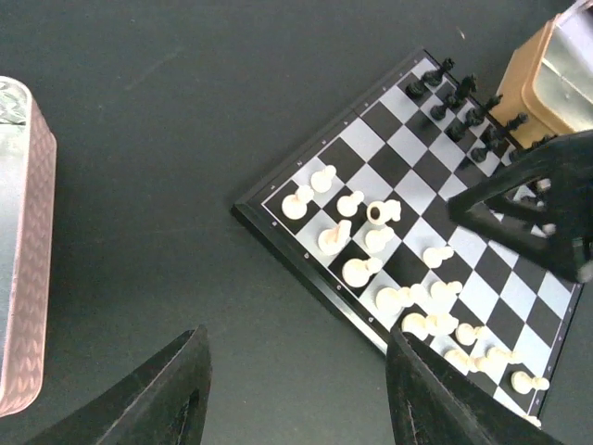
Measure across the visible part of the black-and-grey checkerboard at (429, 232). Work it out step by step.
Real size: about 27.2 cm
Edge pixels: (325, 128), (556, 358)
Size in pixels = sqrt((556 - 325)^2 + (358 - 128)^2) = 326 px
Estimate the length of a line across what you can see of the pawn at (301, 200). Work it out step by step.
Real size: about 2.7 cm
Edge pixels: (284, 214), (313, 192)
Size in pixels = sqrt((313 - 284)^2 + (214 - 192)^2) = 36 px
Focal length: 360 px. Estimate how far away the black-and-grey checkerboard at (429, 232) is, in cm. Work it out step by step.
Distance = focal length * real size / size in pixels = 360 * 27.2 / 326 = 30.0 cm
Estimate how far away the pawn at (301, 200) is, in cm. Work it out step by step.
Distance = focal length * real size / size in pixels = 360 * 2.7 / 36 = 27.0 cm
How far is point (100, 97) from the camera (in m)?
0.259
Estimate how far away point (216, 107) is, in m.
0.289
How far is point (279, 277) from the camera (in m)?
0.259
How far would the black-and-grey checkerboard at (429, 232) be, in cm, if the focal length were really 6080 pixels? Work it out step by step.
Distance = focal length * real size / size in pixels = 6080 * 27.2 / 326 = 507.3 cm
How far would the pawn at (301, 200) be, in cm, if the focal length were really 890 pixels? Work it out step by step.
Distance = focal length * real size / size in pixels = 890 * 2.7 / 36 = 66.8 cm
